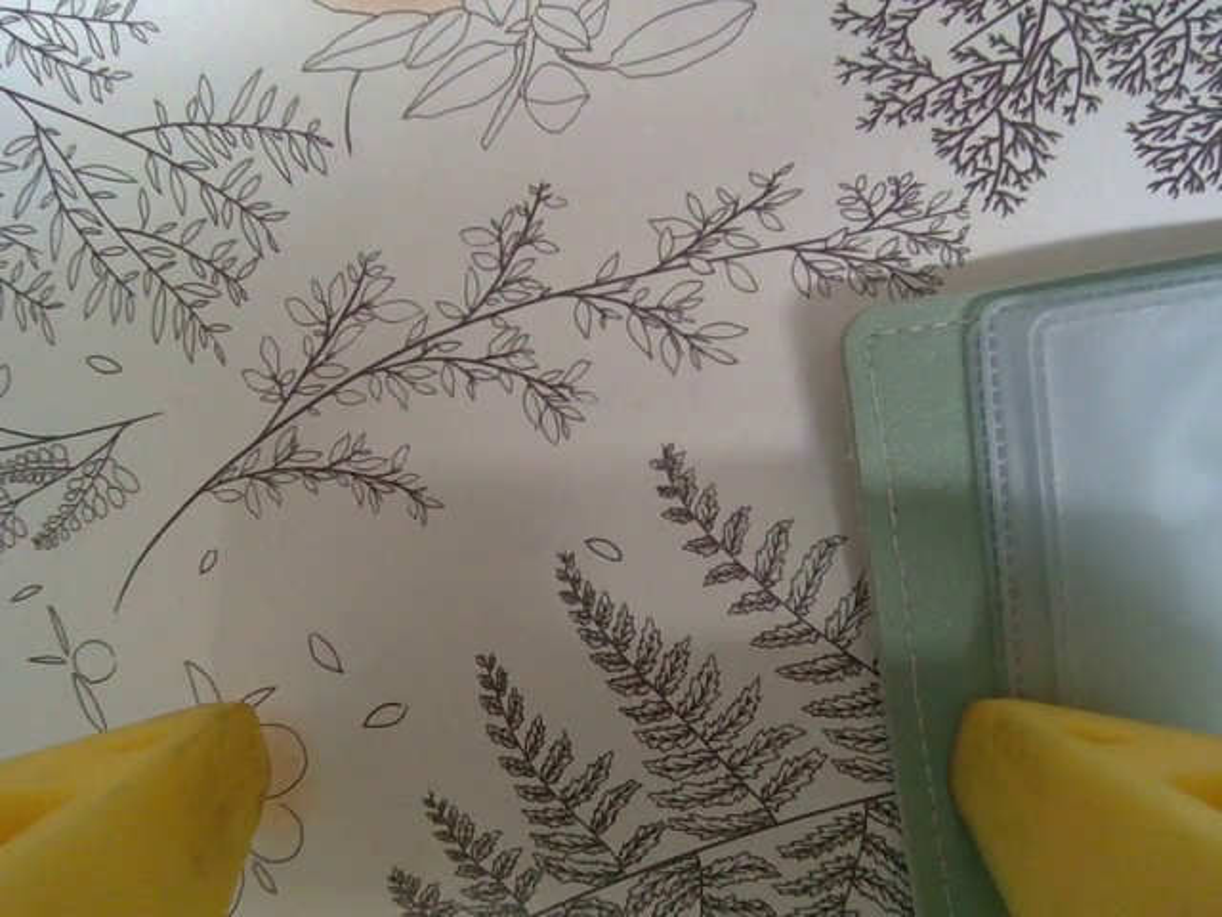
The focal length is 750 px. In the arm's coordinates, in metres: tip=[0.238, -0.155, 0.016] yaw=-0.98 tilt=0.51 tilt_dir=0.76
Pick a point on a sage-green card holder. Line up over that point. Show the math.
Sage-green card holder: pixel (915, 574)
Going straight down, the gripper lands at: (635, 718)
Gap right in the image ≈ 0.036 m
Gap up in the image ≈ 0.019 m
Image right, in the arm's axes = (cos(yaw), sin(yaw)) = (cos(-0.98), sin(-0.98)) = (0.557, -0.830)
Image up, in the arm's axes = (-sin(yaw), cos(yaw)) = (0.830, 0.557)
Move = gap right × image right + gap up × image up = 0.036 × (0.557, -0.830) + 0.019 × (0.830, 0.557) = (0.036, -0.019) m
Goal = tip + move = (0.238, -0.155) + (0.036, -0.019) = (0.274, -0.174) m
Distance to move = √(0.036² + (-0.019)²) = 0.041 m
Lined up before moving (within 0.02 m)? 0.041 ≥ 0.02, so no
